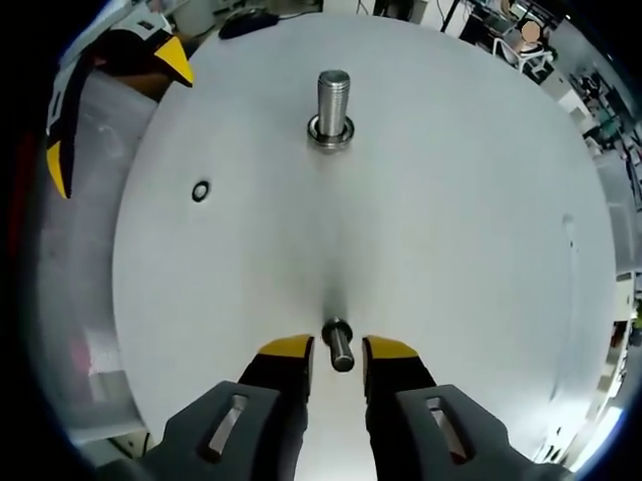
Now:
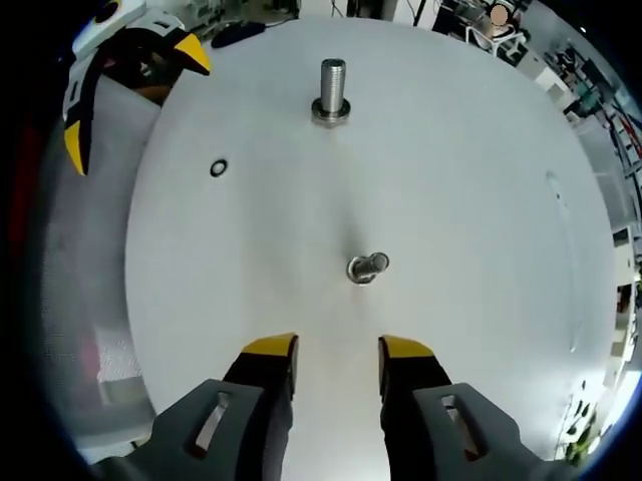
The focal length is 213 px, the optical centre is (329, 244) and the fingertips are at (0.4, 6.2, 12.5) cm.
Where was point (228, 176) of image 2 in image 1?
[210, 201]
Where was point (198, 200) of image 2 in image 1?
[179, 225]
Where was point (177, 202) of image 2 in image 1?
[159, 224]
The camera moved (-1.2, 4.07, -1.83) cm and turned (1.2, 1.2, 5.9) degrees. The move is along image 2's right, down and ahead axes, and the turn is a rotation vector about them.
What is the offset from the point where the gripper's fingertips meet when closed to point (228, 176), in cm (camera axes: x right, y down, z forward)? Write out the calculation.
Match in image 1: (210, 201)
Lens distortion: too large to triangulate
Depth by eye ≈ 16.4 cm
Right of the camera ≈ -8.9 cm
Down from the camera ≈ -5.9 cm
From the fingertips = (right, down, depth) − fingertips = (-8.9, -5.9, 16.4) − (0.4, 6.2, 12.5) = (-9.3, -12.1, 3.9) cm
If I closed now, would that point be between the fingertips? no
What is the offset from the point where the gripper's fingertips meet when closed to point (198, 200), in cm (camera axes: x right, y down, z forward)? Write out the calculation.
Match in image 1: (179, 225)
Lens distortion: too large to triangulate
Depth by eye ≈ 15.9 cm
Right of the camera ≈ -11.6 cm
Down from the camera ≈ -3.9 cm
From the fingertips = (right, down, depth) − fingertips = (-11.6, -3.9, 15.9) − (0.4, 6.2, 12.5) = (-12.0, -10.1, 3.4) cm
If I closed now, would that point be between the fingertips? no
